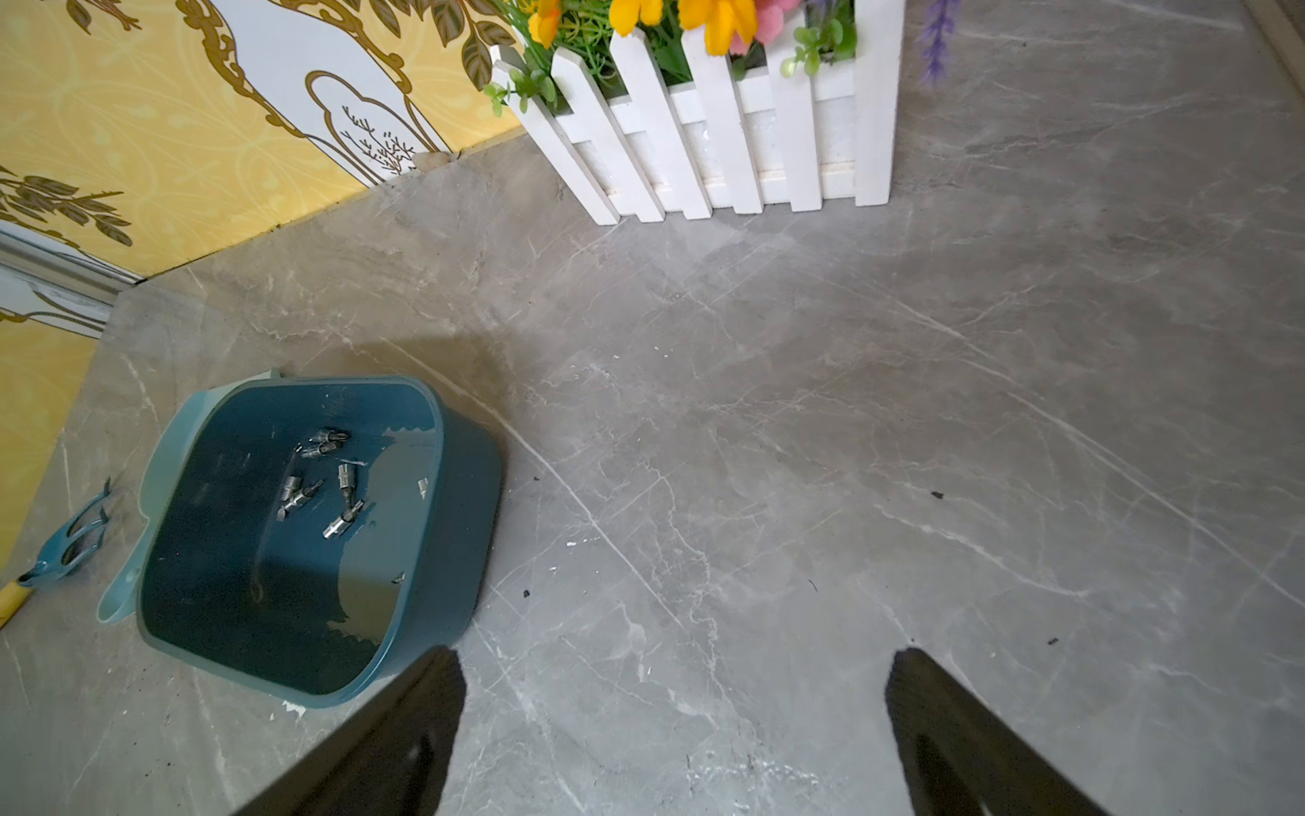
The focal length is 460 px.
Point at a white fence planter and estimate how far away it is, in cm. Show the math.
Pixel: (709, 143)
Opposite edges: (528, 132), (897, 99)
Size in the image = √((897 - 528)² + (132 - 99)²) = 370 px
Physical size ≈ 20.1 cm
Depth = focal length · physical size / size in the image = 460 · 20.1 / 370 = 25.0 cm
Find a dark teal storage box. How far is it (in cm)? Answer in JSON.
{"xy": [296, 613], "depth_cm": 33.5}
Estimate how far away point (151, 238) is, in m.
0.580
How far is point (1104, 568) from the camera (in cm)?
19.0
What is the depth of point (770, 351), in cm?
27.2
